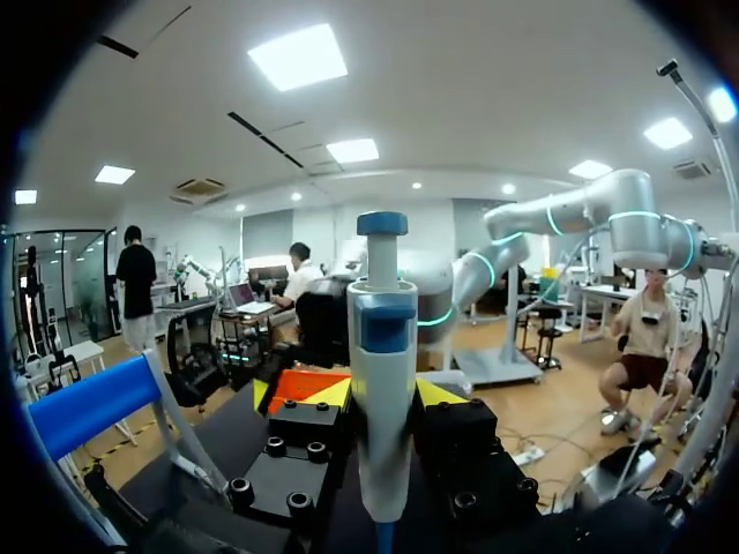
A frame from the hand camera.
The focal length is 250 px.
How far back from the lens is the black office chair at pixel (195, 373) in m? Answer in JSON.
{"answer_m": 1.061}
